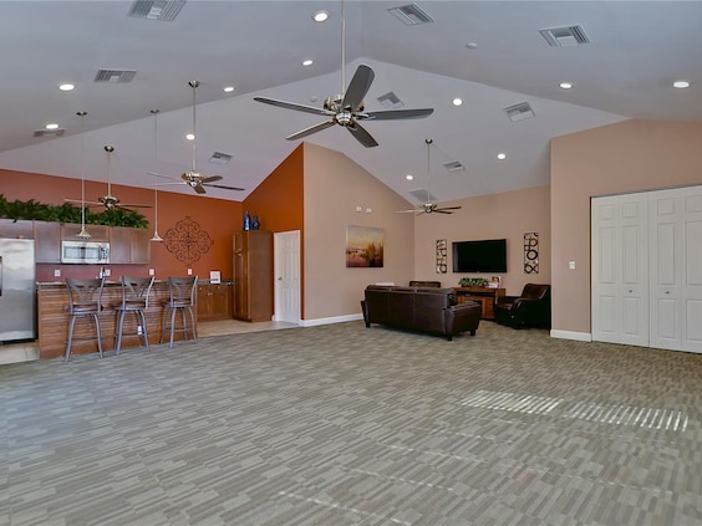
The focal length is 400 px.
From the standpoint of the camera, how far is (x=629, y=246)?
21.3 ft

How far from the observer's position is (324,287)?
9321 mm

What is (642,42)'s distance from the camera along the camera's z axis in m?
3.70

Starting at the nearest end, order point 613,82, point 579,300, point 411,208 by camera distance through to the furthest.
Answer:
point 613,82
point 579,300
point 411,208

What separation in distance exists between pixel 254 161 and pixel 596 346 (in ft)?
25.8

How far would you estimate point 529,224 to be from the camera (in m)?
9.37

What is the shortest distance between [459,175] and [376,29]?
5.22 metres

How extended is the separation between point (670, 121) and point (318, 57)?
5.35 m

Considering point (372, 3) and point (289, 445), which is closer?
point (289, 445)

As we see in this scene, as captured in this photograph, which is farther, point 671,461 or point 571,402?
point 571,402

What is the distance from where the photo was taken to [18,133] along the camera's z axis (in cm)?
619

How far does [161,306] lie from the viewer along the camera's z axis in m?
6.92

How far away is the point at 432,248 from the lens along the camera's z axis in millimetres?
11357

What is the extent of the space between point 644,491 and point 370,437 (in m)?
1.74

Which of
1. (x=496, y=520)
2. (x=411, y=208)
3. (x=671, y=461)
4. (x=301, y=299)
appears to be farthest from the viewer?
(x=411, y=208)

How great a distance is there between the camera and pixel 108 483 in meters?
2.46

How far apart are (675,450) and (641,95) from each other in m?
4.44

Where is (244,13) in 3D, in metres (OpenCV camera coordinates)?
(-1.03, -2.44, 3.94)

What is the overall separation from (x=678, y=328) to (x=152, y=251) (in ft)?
33.9

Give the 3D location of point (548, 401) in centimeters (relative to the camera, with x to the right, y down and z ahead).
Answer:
(191, 134, 384)

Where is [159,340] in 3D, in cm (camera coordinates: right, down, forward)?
(-325, 131, 692)

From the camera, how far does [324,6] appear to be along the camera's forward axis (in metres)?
4.22
